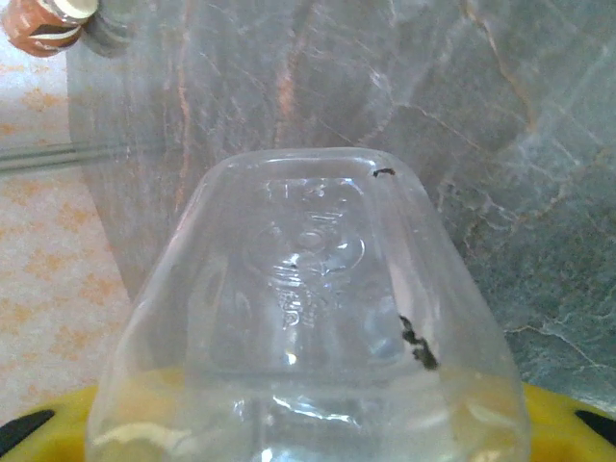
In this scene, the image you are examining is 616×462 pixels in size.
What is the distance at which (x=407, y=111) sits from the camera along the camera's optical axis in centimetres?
11.7

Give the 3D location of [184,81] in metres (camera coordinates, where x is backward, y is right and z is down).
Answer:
(-0.236, -0.081, -0.092)

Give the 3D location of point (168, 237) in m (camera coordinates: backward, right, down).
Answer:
(-0.345, -0.132, 0.009)

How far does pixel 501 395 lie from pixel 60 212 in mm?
784

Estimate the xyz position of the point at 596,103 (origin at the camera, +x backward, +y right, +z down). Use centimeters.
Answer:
(-8.0, 6.1, -2.7)

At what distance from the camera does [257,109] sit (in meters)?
0.181

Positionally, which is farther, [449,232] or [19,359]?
[19,359]

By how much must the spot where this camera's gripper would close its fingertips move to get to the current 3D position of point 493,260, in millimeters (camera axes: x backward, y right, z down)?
(-14, 52, -26)

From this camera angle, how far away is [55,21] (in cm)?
34.2

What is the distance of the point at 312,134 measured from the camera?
155 millimetres

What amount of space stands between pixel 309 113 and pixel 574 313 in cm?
11.3

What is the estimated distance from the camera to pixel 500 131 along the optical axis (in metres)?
0.097

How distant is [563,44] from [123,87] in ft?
1.144

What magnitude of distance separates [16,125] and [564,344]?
2.507 ft

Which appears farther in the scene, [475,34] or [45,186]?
[45,186]

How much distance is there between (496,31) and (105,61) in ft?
1.248

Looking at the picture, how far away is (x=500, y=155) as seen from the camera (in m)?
0.099

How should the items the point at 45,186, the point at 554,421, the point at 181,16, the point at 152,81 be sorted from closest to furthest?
1. the point at 554,421
2. the point at 181,16
3. the point at 152,81
4. the point at 45,186

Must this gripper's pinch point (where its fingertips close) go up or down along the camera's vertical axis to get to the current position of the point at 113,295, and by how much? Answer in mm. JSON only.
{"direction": "down", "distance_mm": 87}

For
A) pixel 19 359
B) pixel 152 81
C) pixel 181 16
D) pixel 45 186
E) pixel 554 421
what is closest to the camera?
pixel 554 421

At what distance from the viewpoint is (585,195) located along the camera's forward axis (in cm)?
8.6

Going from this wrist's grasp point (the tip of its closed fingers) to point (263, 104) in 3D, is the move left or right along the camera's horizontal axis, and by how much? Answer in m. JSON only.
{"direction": "left", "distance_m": 0.023}

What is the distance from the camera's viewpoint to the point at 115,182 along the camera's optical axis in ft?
1.500

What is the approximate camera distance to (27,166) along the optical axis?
26.05 inches

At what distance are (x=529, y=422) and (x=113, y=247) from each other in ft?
2.101

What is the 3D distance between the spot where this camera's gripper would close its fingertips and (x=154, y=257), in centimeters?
35.5

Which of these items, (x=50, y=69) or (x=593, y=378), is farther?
(x=50, y=69)
